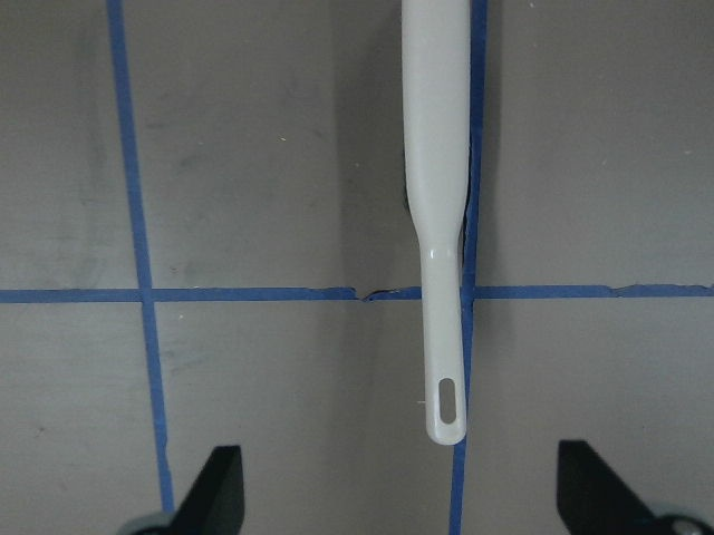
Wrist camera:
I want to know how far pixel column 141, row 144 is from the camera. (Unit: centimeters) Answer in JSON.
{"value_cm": 35.4}

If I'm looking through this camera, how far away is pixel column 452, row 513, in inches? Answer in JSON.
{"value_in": 17.1}

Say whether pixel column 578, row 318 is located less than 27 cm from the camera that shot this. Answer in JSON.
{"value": false}

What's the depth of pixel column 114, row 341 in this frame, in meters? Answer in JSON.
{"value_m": 0.388}

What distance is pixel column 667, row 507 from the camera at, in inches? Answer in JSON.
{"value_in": 17.3}

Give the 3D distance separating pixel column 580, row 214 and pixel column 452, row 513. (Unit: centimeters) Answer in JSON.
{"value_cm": 26.7}

